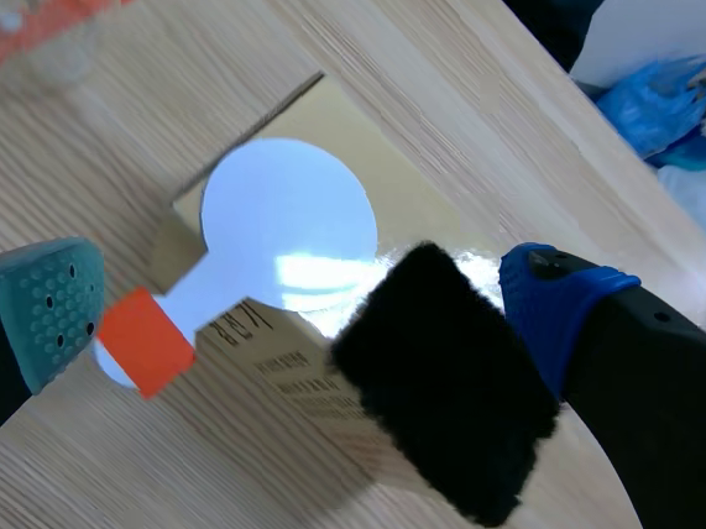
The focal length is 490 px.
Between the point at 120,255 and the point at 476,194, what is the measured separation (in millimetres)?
259

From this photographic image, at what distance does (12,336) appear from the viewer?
8.2 cm

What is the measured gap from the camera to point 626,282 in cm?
8.7

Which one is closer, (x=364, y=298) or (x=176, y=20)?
(x=364, y=298)

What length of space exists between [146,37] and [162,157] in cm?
8.0

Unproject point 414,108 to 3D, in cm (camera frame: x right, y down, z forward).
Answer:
(4.8, -12.2, 37.4)

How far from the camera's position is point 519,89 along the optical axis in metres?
0.44

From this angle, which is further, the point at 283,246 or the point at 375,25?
the point at 375,25

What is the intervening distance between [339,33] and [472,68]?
0.421ft

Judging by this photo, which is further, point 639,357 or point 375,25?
point 375,25

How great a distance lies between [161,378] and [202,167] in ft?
0.55

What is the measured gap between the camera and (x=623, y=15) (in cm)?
140.6

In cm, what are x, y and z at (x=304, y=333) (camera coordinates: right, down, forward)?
(-1.8, 2.5, 17.8)

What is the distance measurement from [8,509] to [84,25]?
0.825 feet

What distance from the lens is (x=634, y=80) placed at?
162.2 cm

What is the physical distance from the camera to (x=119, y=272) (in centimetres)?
25.4

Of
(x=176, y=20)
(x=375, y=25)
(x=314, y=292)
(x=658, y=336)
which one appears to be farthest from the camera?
(x=375, y=25)

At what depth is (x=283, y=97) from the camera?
0.32 meters

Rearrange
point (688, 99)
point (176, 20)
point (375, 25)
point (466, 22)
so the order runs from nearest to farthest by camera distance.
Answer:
1. point (176, 20)
2. point (375, 25)
3. point (466, 22)
4. point (688, 99)

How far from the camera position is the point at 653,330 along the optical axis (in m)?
0.07

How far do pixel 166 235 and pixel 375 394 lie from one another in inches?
4.12

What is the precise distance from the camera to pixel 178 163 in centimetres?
28.1

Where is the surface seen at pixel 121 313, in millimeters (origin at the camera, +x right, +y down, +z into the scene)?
(-73, 15, 152)
